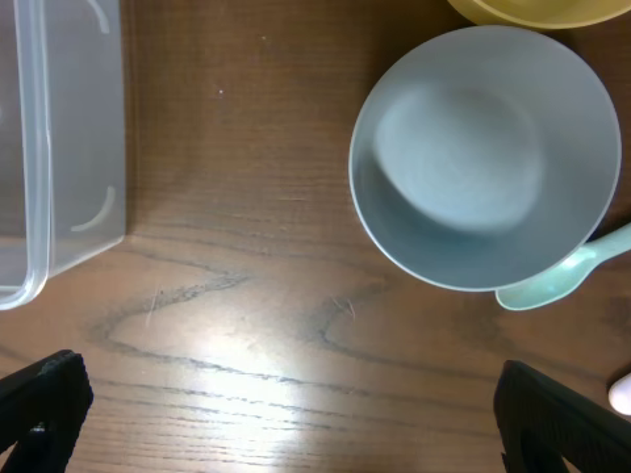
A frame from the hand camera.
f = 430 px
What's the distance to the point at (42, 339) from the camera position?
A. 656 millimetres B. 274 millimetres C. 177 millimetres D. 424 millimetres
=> B.
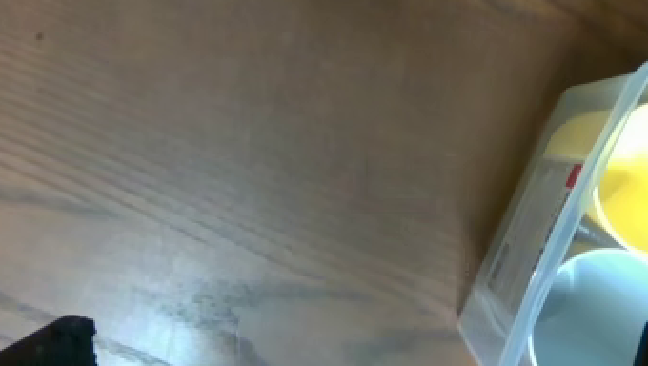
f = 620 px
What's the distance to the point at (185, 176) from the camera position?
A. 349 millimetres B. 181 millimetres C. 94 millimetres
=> A.
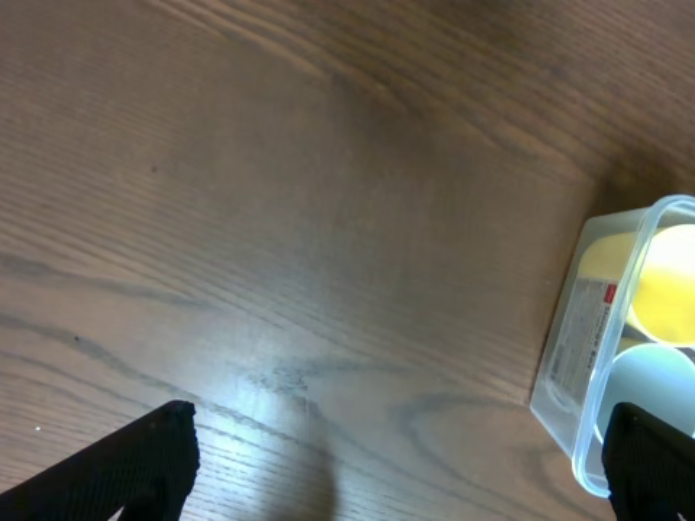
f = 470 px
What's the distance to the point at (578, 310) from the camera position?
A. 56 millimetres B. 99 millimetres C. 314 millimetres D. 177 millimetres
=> C.
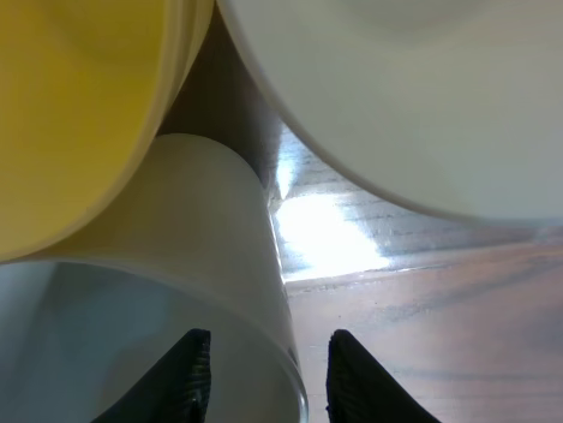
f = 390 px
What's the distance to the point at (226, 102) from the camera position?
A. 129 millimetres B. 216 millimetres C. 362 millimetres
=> A.
